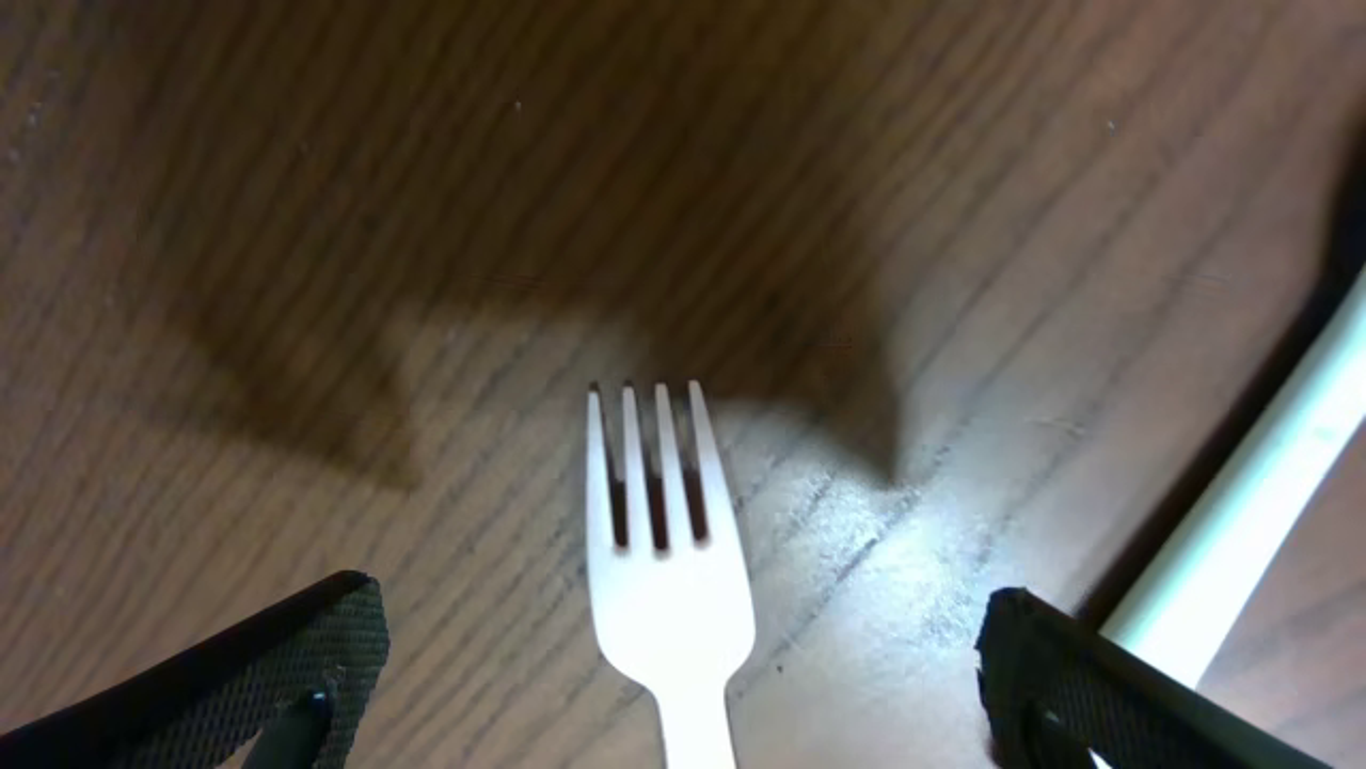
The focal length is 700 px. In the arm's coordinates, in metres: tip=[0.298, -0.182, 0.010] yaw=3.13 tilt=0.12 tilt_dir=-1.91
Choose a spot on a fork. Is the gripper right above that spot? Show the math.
Fork: at (666, 590)
Spot straight below the gripper: (671, 549)
Error right in the image ≈ -0.001 m
Error up in the image ≈ -0.008 m
Image right, in the arm's axes = (cos(yaw), sin(yaw)) = (cos(3.13), sin(3.13)) = (-1.000, 0.012)
Image up, in the arm's axes = (-sin(yaw), cos(yaw)) = (-0.012, -1.000)
Move = error right · image right + error up · image up = -0.001 · (-1.000, 0.012) + (-0.008) · (-0.012, -1.000) = (0.001, 0.008) m
Goal = tip + move = (0.298, -0.182) + (0.001, 0.008) = (0.299, -0.174) m
Distance to move = √(0.001² + 0.008²) = 0.008 m
Lined up (within 0.02 m)? 0.008 < 0.02, so yes
